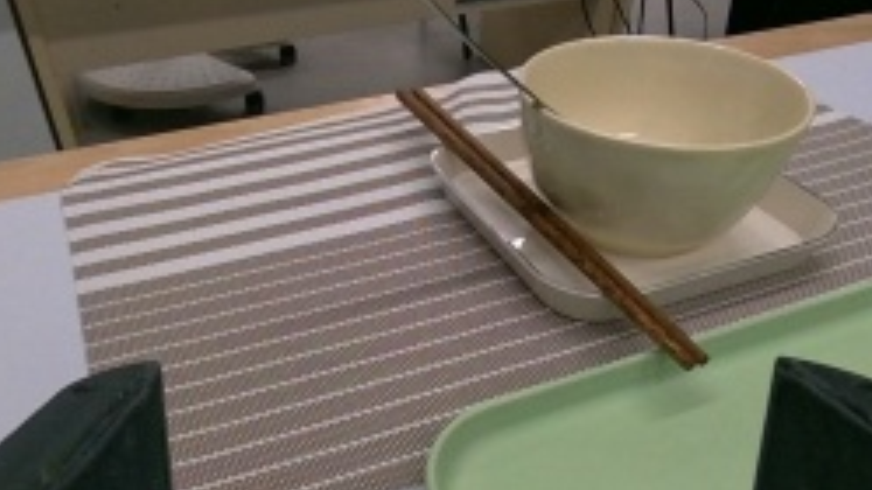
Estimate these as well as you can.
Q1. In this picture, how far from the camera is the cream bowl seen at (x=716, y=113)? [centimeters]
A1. 35.6 cm

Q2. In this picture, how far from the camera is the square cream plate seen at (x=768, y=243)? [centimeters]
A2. 34.3 cm

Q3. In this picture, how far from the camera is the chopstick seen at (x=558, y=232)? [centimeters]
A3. 31.3 cm

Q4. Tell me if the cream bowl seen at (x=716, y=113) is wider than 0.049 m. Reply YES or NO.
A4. YES

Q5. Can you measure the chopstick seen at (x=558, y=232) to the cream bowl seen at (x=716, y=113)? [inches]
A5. 4.5 in

